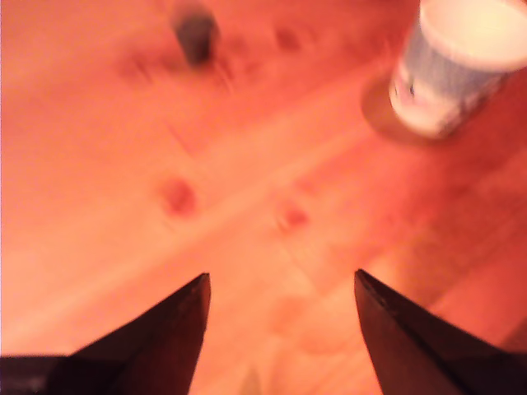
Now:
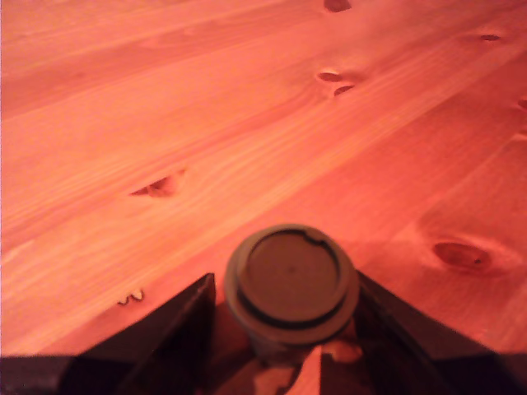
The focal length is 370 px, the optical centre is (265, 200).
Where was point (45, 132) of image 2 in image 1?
out of view
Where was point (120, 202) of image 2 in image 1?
out of view
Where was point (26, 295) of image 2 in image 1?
[71, 21]
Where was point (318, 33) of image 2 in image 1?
out of view
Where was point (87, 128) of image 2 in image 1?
out of view
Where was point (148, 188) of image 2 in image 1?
out of view
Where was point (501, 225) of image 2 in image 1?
[298, 17]
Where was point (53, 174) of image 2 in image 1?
out of view
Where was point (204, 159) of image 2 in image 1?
out of view
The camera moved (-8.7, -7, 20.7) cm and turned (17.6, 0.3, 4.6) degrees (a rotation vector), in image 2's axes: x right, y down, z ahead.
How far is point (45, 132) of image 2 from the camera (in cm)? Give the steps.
Same point in image 1: out of view, so can't triangulate
Depth by eye ≈ 19.5 cm
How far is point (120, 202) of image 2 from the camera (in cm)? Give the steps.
Same point in image 1: out of view, so can't triangulate
Depth by eye ≈ 16.4 cm
